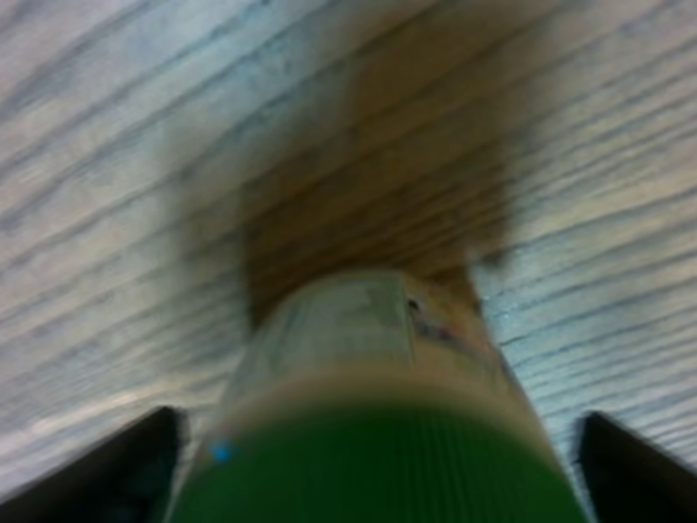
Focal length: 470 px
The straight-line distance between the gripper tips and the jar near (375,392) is 0.03 meters.
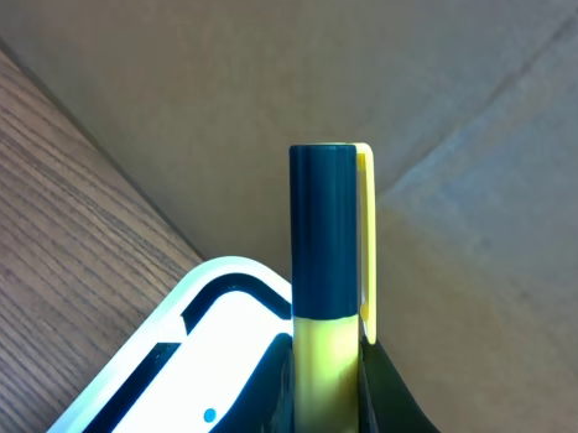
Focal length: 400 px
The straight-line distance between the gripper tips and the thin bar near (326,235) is 0.04 meters.
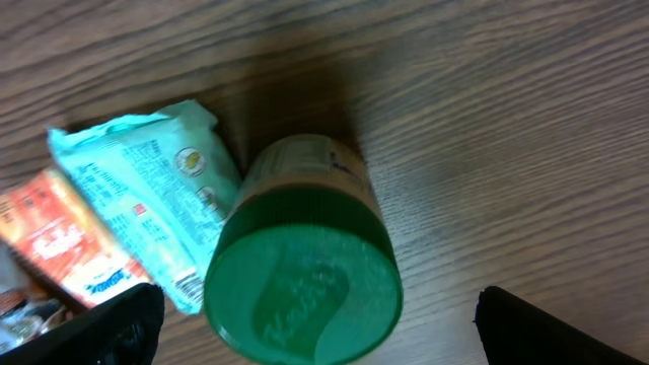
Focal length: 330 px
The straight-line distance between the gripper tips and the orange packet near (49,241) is 0.15 meters.
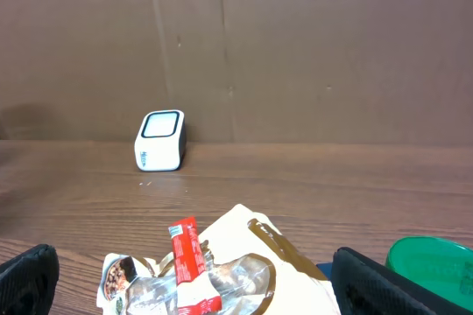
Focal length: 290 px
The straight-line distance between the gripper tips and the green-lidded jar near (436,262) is 0.21 meters.
